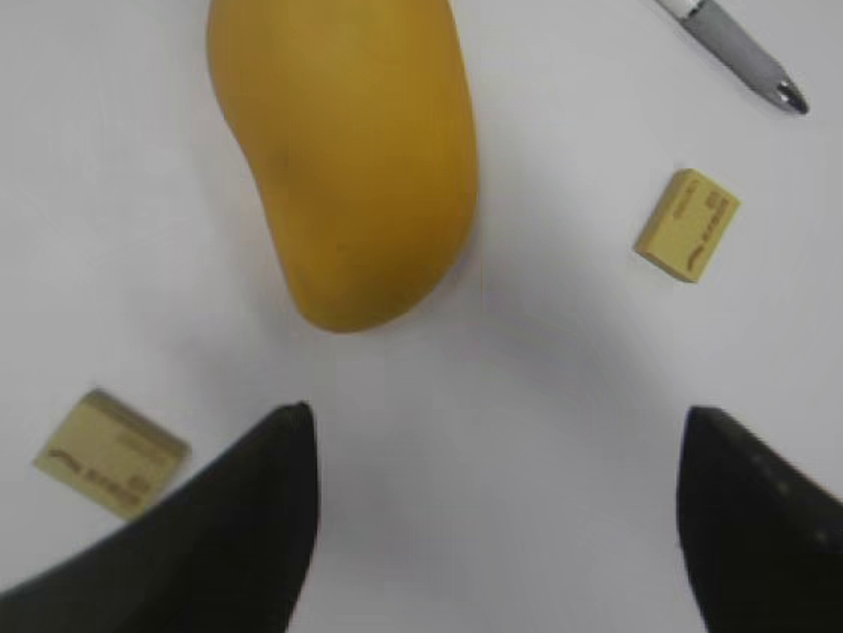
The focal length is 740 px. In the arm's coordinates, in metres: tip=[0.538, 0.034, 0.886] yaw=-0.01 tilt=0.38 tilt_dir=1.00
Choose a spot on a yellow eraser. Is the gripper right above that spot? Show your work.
Yellow eraser: at (696, 209)
Spot straight below the gripper: (416, 356)
Gap right in the image ≈ 0.089 m
Gap up in the image ≈ 0.046 m
Image right, in the arm's axes = (cos(yaw), sin(yaw)) = (cos(-0.01), sin(-0.01)) = (1.000, -0.010)
Image up, in the arm's axes = (-sin(yaw), cos(yaw)) = (0.010, 1.000)
Move = gap right × image right + gap up × image up = 0.089 × (1.000, -0.010) + 0.046 × (0.010, 1.000) = (0.089, 0.045) m
Target = tip + move = (0.538, 0.034) + (0.089, 0.045) = (0.627, 0.079) m
Length of the move = √(0.089² + 0.045²) = 0.100 m
Lined up (within 0.02 m)? 0.100 ≥ 0.02, so no
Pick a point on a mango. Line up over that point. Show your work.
Mango: at (335, 59)
Spot straight below the gripper: (416, 356)
Gap right in the image ≈ -0.025 m
Gap up in the image ≈ 0.079 m
Image right, in the arm's axes = (cos(yaw), sin(yaw)) = (cos(-0.01), sin(-0.01)) = (1.000, -0.010)
Image up, in the arm's axes = (-sin(yaw), cos(yaw)) = (0.010, 1.000)
Move = gap right × image right + gap up × image up = -0.025 × (1.000, -0.010) + 0.079 × (0.010, 1.000) = (-0.024, 0.079) m
Target = tip + move = (0.538, 0.034) + (-0.024, 0.079) = (0.514, 0.113) m
Length of the move = √((-0.024)² + 0.079²) = 0.083 m
Lined up before moving (within 0.02 m)? 0.083 ≥ 0.02, so no
